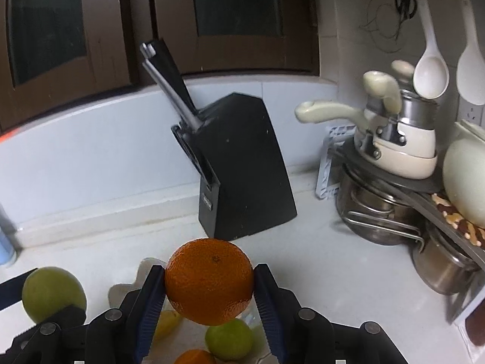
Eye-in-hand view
I'm about to grab the orange at [208, 278]. How wide is it?
(A) 2 centimeters
(B) 8 centimeters
(C) 4 centimeters
(D) 1 centimeter
C
Which has more distance from the camera: the green apple at [229, 341] or the orange at [208, 278]?
(A) the orange
(B) the green apple
B
